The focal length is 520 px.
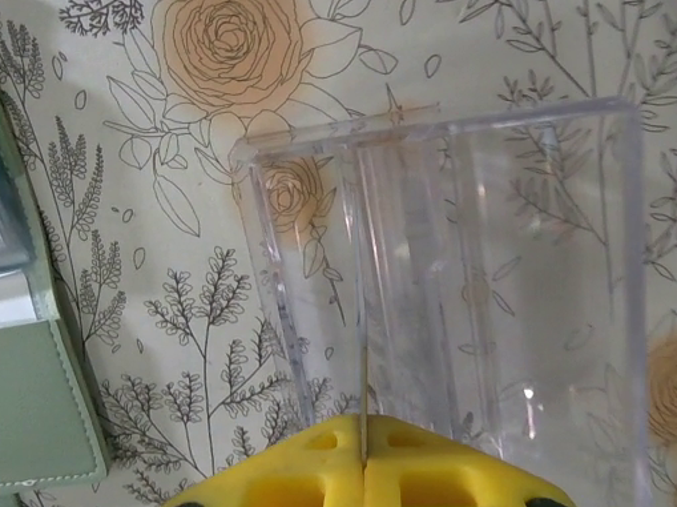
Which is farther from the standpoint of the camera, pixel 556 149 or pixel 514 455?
pixel 514 455

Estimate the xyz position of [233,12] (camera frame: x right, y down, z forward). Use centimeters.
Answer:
(-2.8, -6.4, 13.7)

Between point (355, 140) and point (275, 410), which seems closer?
point (355, 140)

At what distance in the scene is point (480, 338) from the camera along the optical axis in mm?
157

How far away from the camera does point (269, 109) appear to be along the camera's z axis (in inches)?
5.65

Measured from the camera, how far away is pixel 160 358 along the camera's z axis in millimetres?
168

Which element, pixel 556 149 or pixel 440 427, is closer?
pixel 556 149

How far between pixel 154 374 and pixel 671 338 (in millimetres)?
161

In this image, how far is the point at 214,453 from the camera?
0.177 metres

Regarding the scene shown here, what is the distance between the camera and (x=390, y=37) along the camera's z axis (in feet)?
0.445

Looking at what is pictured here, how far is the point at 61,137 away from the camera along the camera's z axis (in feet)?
0.495

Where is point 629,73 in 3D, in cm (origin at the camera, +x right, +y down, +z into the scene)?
(7.7, -4.8, 13.3)

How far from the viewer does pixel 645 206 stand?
0.142 m

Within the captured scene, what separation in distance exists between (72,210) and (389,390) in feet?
0.364

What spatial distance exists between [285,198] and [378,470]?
0.308 ft

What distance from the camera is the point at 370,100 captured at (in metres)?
0.141

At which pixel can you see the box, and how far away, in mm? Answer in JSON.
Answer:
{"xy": [499, 282], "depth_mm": 152}

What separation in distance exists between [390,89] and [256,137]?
4.0cm
